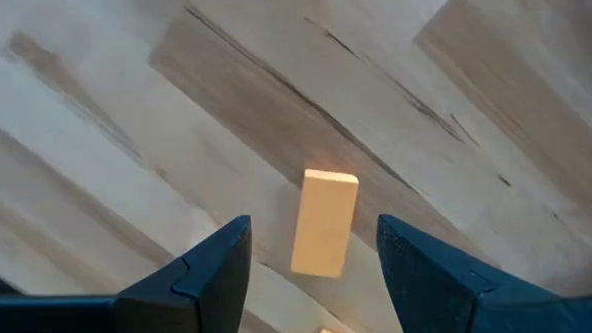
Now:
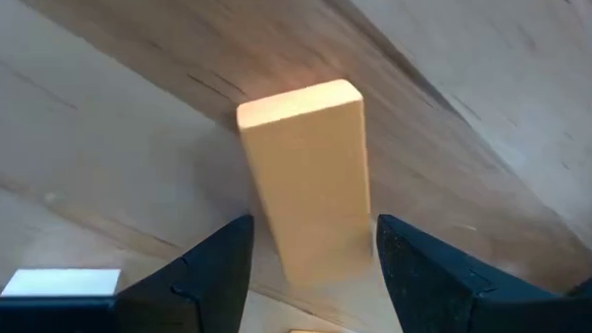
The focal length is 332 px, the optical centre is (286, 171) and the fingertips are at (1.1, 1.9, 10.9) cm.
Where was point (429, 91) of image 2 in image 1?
[404, 183]
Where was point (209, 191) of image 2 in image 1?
[280, 216]
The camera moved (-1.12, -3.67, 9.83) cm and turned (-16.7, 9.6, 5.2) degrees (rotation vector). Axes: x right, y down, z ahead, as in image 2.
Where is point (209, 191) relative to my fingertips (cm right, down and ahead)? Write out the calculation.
Same point in image 1: (280, 216)
Lens distortion: small
With the camera's turn undone = (280, 216) rotated by (16.7, -9.6, -5.2) degrees = (223, 121)
Parallax in y = 121 − 191 = -70 px
Pixels from centre = 121 − 171 = -50 px
Depth = (focal length × move down − pixels from centre × move ahead) ÷ parallax = (332 × (-3.67) − (-50) × 9.83) ÷ (-70) = (-1218.44 − (-491.5)) ÷ (-70) = -726.94 ÷ (-70) = 10.4 cm
Right of the camera = (x − centre x) × depth ÷ focal length = (209 − 286) × 10.4 ÷ 332 = -2.4 cm
Down from the camera = (y − centre y) × depth ÷ focal length = (191 − 171) × 10.4 ÷ 332 = 0.6 cm
Offset = (right, down, depth) − fingertips = (-2.4, 0.6, 10.4) − (1.1, 1.9, 10.9) = (-3.5, -1.3, -0.5) cm
Would closing now pinch that exact spot? maybe
